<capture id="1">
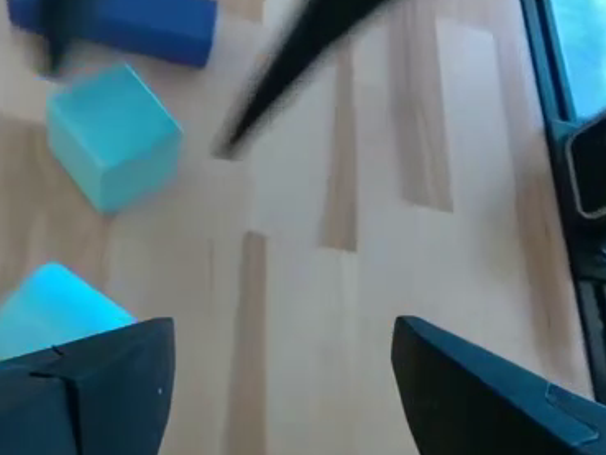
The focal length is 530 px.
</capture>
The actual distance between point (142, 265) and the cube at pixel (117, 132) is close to 4.4 cm.
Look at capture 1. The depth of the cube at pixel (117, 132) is 16.1 cm.
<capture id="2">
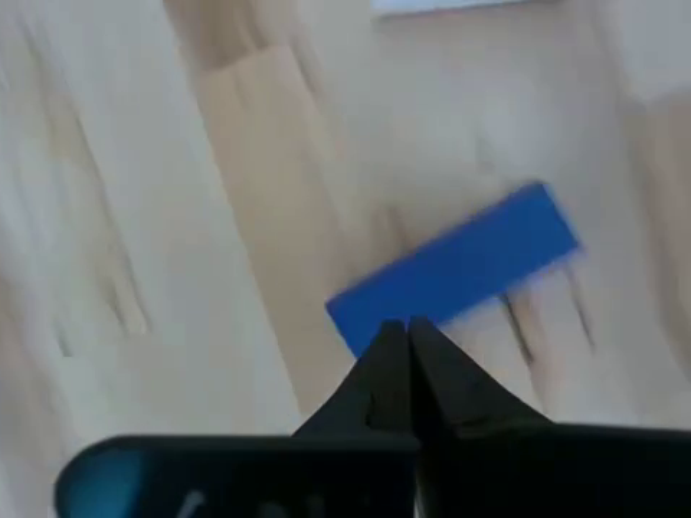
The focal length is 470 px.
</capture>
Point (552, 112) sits 14.4 cm from the camera.
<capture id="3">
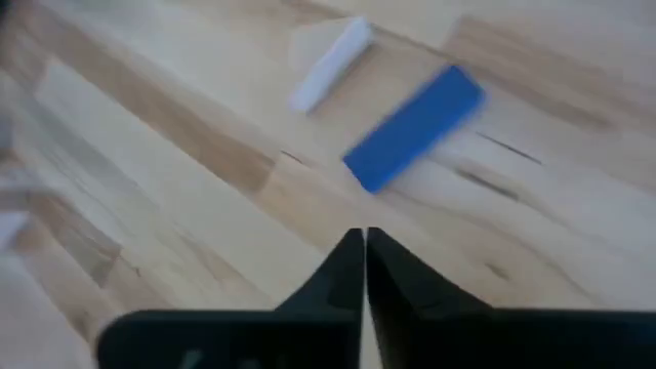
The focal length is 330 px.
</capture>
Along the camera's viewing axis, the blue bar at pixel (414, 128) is 17.0 cm out.
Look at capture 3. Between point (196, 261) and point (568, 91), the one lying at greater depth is point (196, 261).
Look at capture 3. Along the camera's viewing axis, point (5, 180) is 32.6 cm out.
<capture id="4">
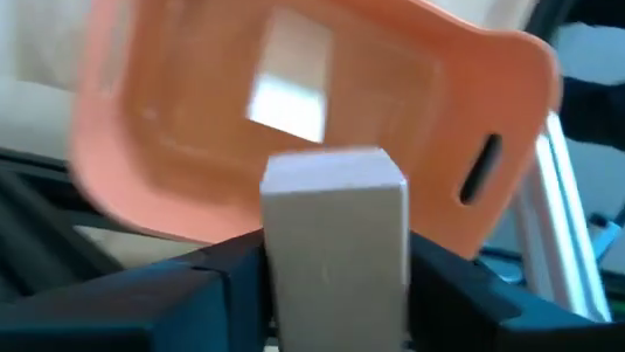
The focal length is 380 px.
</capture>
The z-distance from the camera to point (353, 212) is 7.8 cm.
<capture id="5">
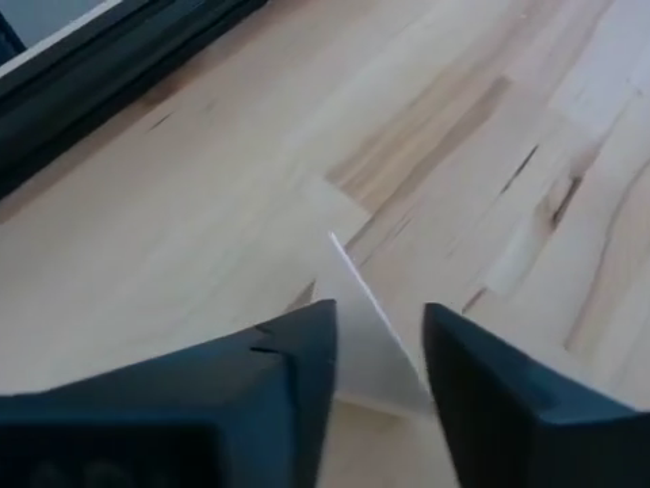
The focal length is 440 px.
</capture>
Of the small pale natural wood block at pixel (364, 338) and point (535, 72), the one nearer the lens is the small pale natural wood block at pixel (364, 338).
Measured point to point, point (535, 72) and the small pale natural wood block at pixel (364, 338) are 13.2 cm apart.
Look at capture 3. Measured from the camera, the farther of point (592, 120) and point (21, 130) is point (21, 130).
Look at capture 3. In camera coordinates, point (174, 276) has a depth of 23.6 cm.
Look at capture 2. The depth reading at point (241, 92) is 15.9 cm.
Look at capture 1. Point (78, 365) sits 6.9 cm from the camera.
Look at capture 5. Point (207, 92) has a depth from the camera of 16.2 cm.
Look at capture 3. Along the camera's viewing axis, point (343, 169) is 19.6 cm out.
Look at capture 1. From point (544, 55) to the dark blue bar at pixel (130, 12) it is 21.9 cm.
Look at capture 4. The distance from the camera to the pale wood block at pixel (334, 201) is 7.7 cm.
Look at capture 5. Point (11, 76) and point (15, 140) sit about 2.0 cm from each other.
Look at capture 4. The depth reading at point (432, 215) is 17.9 cm.
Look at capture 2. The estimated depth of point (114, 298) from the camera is 17.2 cm.
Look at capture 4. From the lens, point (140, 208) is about 13.2 cm away.
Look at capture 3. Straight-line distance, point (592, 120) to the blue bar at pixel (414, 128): 8.1 cm.
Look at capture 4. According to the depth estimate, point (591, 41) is 23.8 cm from the camera.
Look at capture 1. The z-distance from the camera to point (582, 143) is 25.1 cm.
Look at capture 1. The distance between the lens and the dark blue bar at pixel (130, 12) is 19.9 cm.
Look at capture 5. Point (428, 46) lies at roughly 17.8 cm from the camera.
